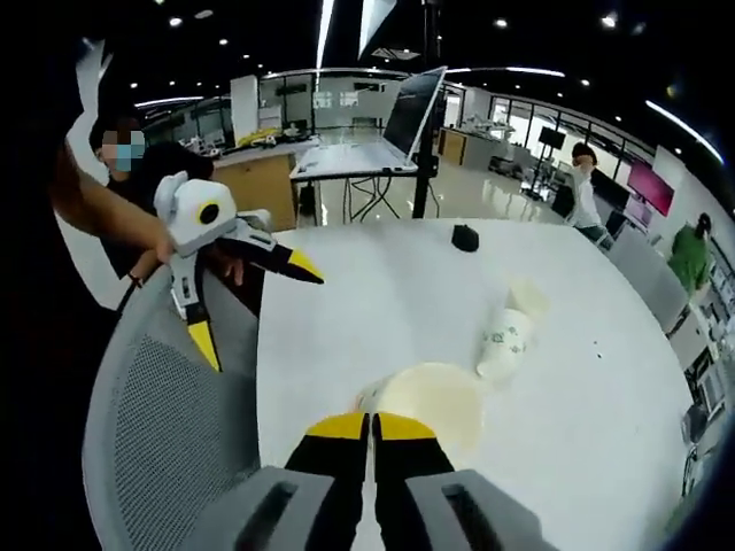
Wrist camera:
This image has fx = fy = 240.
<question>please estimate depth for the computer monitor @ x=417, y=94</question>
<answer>Depth: 41.5 centimeters.</answer>
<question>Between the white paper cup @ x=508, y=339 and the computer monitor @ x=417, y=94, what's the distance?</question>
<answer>Straight line: 55.4 centimeters.</answer>
